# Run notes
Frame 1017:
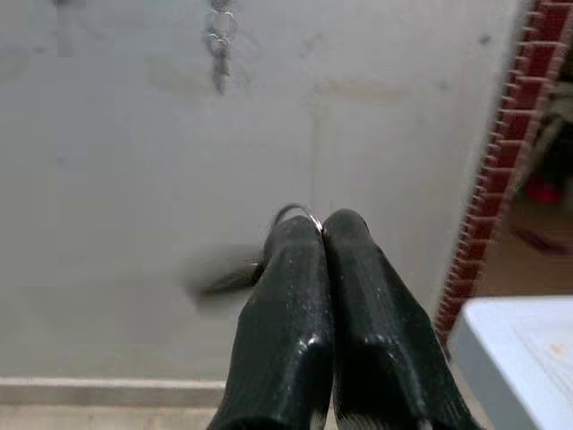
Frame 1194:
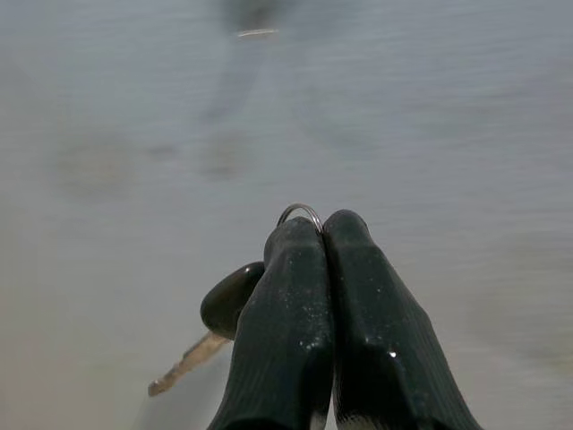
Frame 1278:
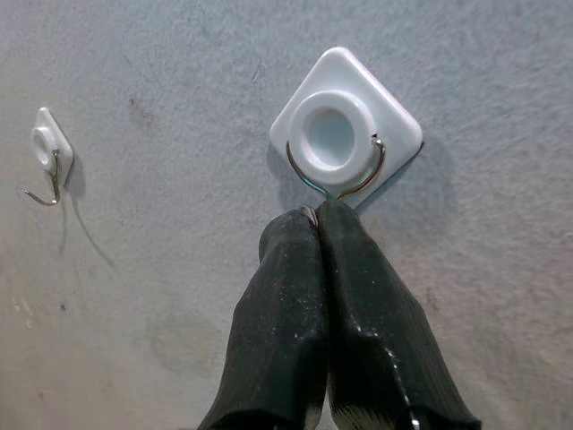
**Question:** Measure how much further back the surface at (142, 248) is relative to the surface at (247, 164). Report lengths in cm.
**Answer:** 6.8

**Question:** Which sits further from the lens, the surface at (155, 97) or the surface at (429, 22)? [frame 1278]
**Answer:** surface at (155, 97)

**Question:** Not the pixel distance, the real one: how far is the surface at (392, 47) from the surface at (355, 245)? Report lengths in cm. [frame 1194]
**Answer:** 10.4

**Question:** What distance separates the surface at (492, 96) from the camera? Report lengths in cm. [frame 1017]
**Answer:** 58.2

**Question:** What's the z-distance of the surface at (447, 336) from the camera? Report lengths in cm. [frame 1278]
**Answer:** 11.7

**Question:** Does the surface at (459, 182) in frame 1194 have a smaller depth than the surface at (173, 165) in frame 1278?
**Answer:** Yes.

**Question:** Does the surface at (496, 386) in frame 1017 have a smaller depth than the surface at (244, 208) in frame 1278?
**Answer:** No.

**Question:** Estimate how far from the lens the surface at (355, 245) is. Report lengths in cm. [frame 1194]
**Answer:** 7.5

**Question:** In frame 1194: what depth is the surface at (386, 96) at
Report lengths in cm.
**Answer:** 15.1

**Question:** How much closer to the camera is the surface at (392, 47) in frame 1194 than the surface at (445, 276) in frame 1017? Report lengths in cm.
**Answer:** 60.0

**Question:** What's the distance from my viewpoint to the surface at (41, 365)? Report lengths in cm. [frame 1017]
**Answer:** 88.1

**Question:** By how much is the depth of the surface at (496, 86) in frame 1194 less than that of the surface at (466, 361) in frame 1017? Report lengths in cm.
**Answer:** 13.3

